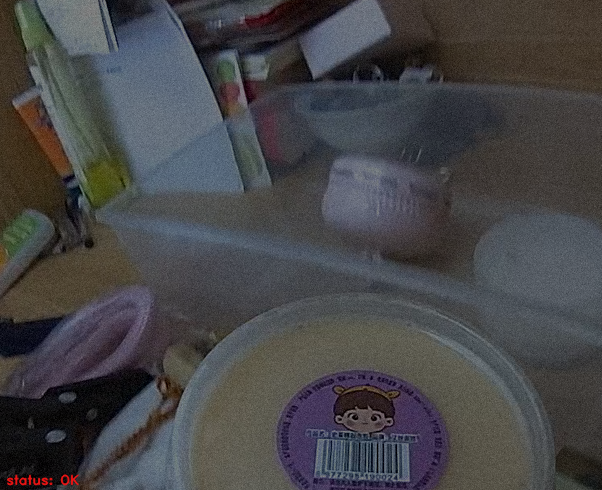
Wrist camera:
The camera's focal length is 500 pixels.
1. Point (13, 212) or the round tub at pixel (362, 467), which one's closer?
The round tub at pixel (362, 467) is nearer.
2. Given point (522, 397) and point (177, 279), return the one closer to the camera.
That's point (522, 397).
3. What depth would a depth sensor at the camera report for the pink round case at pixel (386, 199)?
The pink round case at pixel (386, 199) sits about 8.3 in away.
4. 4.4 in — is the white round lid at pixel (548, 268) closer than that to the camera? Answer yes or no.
No
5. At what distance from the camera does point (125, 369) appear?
Roughly 7.6 in from the viewpoint.
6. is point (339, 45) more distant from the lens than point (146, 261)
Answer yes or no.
Yes
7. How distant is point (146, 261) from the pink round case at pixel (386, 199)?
Looks like 5.0 in.
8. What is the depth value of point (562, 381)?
4.7 in, roughly.
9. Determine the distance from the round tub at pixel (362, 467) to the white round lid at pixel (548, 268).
It's about 5.4 in.
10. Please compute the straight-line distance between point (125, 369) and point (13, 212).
Just about 13.8 in.
